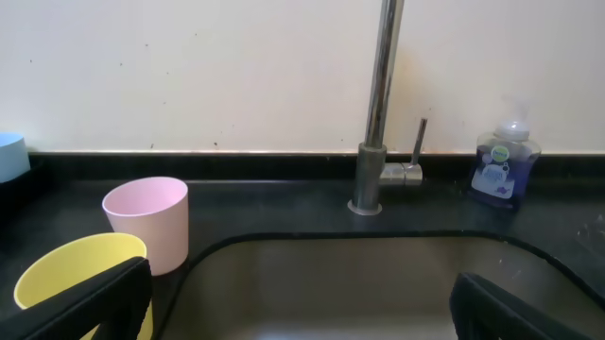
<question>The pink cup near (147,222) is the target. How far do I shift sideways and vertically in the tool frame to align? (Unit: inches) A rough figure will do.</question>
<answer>The sideways and vertical offset from the gripper's axis to the pink cup near (147,222) is 6 in left and 4 in down.</answer>
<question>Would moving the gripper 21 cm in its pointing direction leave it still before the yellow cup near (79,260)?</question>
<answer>No</answer>
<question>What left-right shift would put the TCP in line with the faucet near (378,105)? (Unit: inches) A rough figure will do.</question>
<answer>3 in right to line up with the faucet near (378,105).</answer>
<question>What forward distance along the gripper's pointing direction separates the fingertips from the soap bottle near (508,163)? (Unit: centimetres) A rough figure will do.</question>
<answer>32 cm in the pointing direction.</answer>
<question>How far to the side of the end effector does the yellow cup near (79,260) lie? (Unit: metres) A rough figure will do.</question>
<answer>Something like 0.18 m left.</answer>
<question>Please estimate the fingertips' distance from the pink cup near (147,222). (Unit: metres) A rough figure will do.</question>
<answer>Roughly 0.23 m.</answer>
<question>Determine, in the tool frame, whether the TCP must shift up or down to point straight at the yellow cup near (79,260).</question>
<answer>In the tool frame, the vertical direction toward the yellow cup near (79,260) is down.</answer>
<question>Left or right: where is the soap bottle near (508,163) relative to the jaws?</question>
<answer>The soap bottle near (508,163)? right.</answer>
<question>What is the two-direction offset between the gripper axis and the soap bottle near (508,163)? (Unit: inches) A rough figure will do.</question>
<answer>To line the gripper up with the soap bottle near (508,163) in its own frame, it should move 11 in right and 5 in down.</answer>
